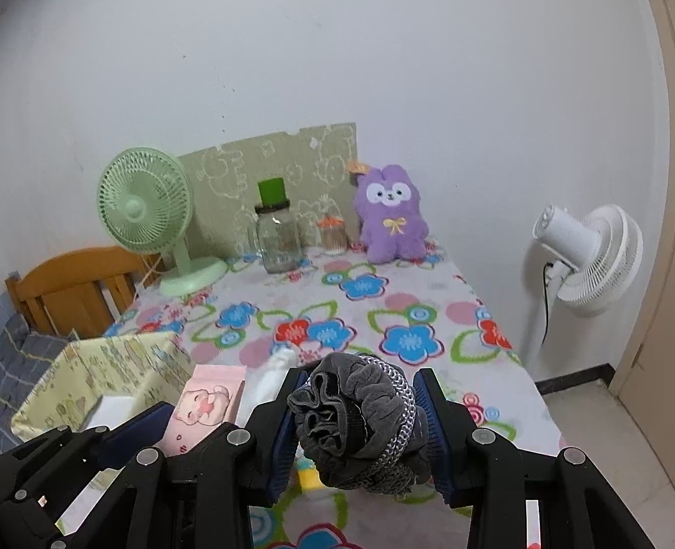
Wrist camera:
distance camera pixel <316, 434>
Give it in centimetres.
That's 8.0 centimetres.
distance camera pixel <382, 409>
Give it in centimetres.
That's 7.7 centimetres.
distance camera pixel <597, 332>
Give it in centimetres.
That's 86.2 centimetres.
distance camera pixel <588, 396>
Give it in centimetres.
That's 93.0 centimetres.
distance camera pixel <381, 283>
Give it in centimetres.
That's 53.6 centimetres.
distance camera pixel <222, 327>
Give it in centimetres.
That's 47.2 centimetres.
